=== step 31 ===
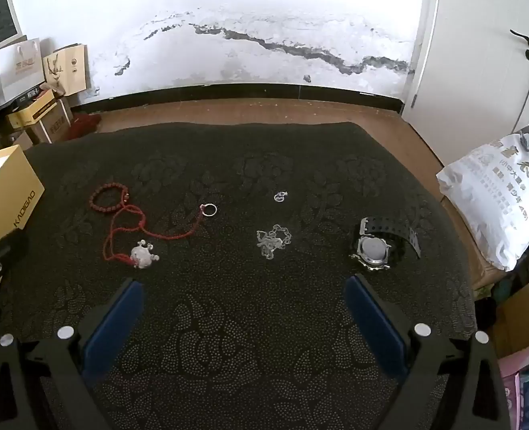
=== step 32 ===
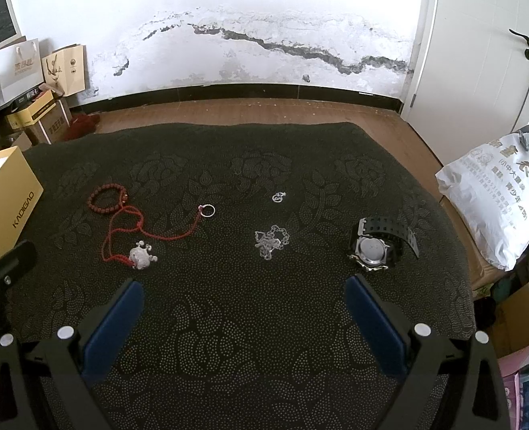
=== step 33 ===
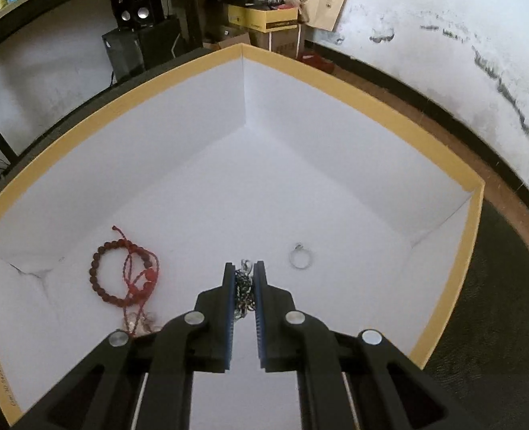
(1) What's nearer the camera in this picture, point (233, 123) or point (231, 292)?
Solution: point (231, 292)
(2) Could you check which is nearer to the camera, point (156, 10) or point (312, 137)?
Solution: point (312, 137)
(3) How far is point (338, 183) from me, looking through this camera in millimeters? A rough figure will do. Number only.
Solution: 230
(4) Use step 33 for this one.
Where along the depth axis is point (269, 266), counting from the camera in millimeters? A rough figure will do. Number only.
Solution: 196
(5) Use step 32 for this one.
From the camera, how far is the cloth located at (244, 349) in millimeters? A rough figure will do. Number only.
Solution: 205
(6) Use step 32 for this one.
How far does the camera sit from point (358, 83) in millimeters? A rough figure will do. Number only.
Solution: 1425
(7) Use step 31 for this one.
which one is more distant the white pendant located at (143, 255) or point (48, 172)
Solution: point (48, 172)
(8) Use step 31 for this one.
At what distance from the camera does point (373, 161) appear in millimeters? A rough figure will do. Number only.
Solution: 399
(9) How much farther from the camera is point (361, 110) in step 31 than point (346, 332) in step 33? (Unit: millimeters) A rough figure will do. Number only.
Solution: 1340
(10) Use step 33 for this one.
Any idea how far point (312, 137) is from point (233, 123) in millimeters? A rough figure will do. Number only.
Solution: 97
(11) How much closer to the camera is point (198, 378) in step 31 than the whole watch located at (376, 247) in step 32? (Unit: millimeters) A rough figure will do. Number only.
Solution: 83
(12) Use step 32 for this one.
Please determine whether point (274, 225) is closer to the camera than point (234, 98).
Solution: Yes
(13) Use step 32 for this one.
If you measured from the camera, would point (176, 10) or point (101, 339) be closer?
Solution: point (101, 339)
